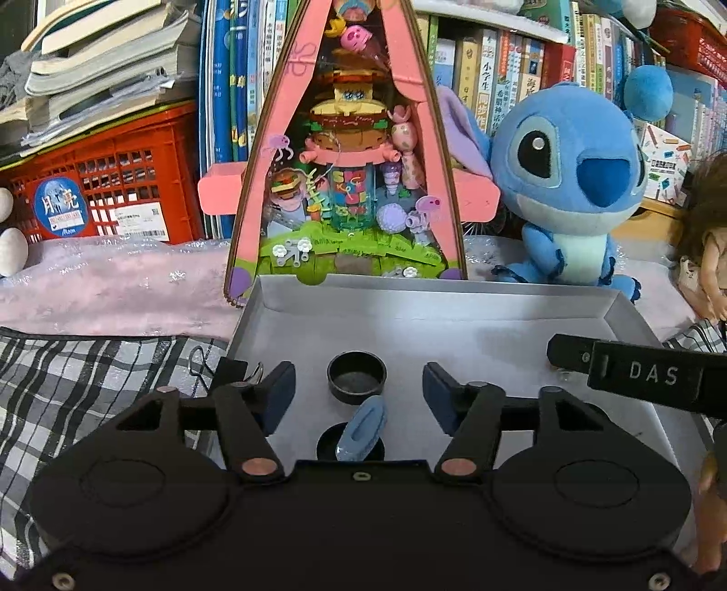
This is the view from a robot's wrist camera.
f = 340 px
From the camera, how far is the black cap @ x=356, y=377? 0.192 m
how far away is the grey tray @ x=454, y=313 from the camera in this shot 0.231 m
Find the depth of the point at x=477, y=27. 0.246 m
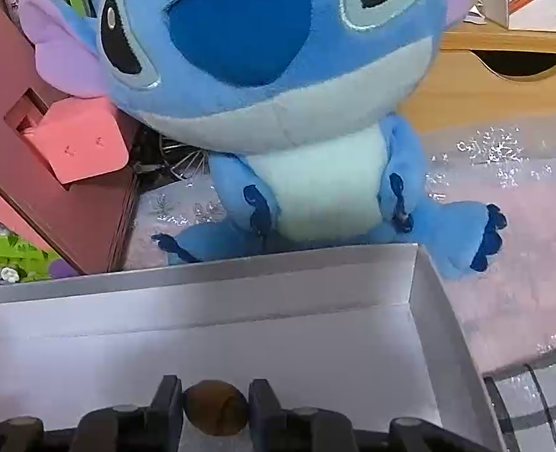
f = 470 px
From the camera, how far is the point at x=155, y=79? 0.161 m
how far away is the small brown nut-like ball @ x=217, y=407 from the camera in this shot 0.141 m
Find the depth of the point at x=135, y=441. 0.083 m
